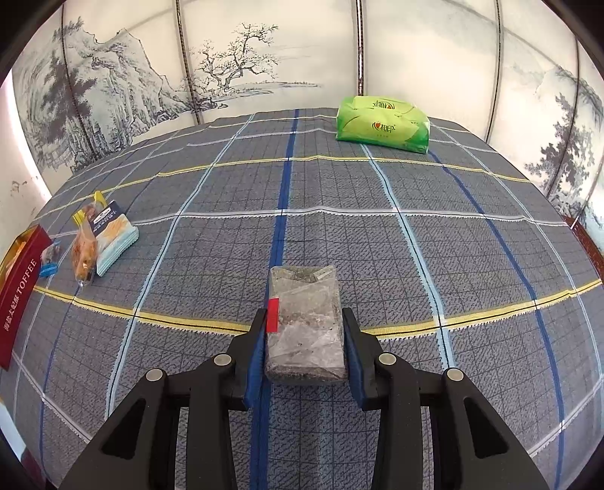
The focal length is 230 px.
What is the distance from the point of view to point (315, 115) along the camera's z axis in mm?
416

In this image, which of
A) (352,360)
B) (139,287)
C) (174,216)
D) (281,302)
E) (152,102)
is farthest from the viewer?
(152,102)

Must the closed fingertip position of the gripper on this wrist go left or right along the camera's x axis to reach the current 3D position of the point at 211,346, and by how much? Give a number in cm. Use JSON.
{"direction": "left", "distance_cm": 5.5}

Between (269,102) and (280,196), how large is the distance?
51.1 cm

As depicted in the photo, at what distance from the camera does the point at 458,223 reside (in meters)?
0.179

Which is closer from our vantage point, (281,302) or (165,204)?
(281,302)

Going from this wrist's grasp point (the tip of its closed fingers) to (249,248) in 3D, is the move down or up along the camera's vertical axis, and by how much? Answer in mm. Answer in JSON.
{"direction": "up", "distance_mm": 42}

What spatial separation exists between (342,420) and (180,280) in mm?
141

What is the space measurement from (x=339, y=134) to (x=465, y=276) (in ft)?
0.835

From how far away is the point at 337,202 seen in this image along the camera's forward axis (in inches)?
8.03

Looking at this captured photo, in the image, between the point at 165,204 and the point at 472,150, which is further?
the point at 472,150

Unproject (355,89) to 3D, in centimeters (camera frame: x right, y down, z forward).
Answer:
(14.4, -45.9, 51.1)

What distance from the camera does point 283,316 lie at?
10.6 centimetres

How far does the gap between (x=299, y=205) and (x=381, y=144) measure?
180mm

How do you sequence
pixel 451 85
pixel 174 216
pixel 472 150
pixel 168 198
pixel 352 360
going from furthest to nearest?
pixel 451 85 → pixel 472 150 → pixel 168 198 → pixel 174 216 → pixel 352 360

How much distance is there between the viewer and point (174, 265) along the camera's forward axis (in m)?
0.165

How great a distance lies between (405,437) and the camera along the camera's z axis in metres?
0.042

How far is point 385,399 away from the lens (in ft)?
0.205

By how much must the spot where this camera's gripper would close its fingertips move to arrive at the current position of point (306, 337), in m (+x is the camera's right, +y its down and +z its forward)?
(0.000, 0.000, -0.031)

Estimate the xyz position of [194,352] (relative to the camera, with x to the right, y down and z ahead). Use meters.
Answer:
(-0.064, 0.058, 0.118)

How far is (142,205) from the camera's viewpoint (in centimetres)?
23.4

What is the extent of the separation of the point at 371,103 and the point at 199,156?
0.901ft

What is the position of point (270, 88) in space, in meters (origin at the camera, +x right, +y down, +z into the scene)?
(-0.090, -0.466, 0.520)

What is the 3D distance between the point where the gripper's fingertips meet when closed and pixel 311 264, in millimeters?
42

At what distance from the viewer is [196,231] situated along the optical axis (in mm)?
190

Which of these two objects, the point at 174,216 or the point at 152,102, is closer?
the point at 174,216

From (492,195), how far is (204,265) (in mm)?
327
